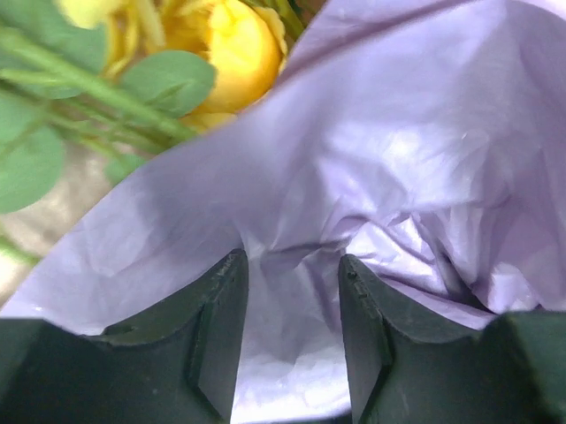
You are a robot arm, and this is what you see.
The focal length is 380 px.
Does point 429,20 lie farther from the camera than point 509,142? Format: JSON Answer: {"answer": false}
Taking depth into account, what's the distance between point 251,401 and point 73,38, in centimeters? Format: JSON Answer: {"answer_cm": 13.0}
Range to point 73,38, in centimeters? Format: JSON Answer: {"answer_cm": 9.6}
